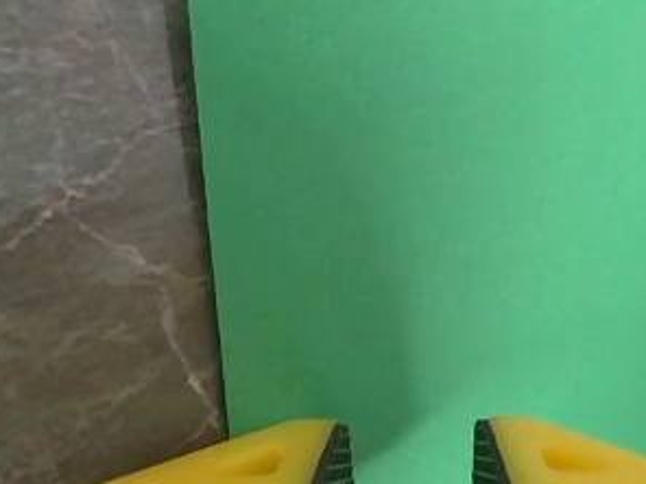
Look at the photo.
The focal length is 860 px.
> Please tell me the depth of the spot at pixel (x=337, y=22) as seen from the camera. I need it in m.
About 0.084 meters.
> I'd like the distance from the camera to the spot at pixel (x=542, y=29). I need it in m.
About 0.098 meters.
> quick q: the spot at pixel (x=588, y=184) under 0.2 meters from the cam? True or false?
True.
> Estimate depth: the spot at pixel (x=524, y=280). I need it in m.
About 0.106 meters.
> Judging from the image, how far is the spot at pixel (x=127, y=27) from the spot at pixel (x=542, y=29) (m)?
About 0.049 meters.
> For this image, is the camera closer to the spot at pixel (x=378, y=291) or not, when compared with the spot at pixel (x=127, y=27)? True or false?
False.
